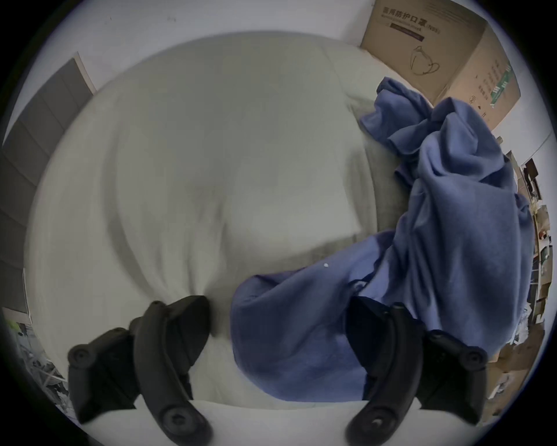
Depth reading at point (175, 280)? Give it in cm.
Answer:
The camera's distance to point (175, 280) comes out to 8.9 centimeters.
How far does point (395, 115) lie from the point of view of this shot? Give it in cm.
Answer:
The estimated depth of point (395, 115) from the camera is 11.9 centimeters.
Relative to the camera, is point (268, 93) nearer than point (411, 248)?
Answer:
no
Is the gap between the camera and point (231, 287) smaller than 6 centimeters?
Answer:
no
